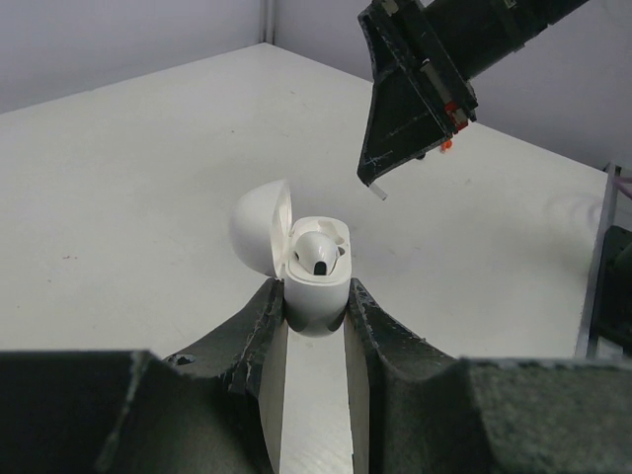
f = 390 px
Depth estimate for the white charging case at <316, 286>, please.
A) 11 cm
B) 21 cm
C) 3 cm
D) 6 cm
A) 11 cm
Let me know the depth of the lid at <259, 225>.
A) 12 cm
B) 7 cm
A) 12 cm
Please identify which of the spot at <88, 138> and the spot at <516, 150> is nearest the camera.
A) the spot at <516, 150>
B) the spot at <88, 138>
B) the spot at <88, 138>
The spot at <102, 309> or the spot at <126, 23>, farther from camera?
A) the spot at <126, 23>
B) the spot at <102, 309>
A) the spot at <126, 23>
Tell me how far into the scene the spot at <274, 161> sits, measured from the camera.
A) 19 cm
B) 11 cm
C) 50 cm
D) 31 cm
C) 50 cm
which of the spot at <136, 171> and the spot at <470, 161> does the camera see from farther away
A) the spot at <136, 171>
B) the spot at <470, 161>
B) the spot at <470, 161>
